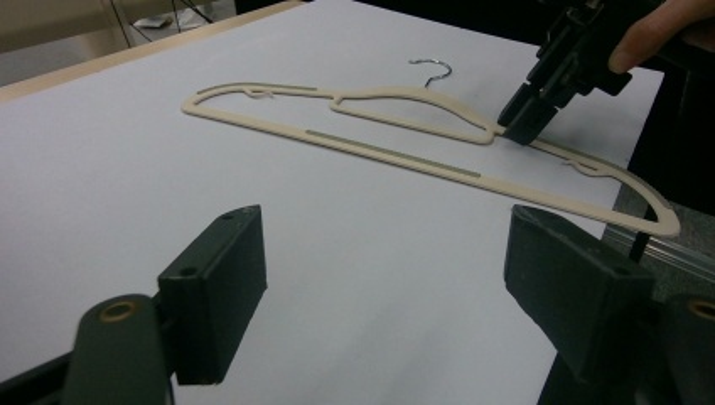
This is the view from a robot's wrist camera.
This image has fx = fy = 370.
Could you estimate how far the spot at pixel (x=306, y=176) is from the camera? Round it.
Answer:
0.28 metres
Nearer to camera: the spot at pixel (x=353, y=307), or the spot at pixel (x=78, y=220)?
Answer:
The spot at pixel (x=353, y=307)
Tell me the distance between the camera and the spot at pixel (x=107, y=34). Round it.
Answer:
1.50 metres
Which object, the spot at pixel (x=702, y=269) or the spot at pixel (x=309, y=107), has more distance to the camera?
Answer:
The spot at pixel (x=702, y=269)
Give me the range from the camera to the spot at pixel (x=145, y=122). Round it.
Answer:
0.33 metres
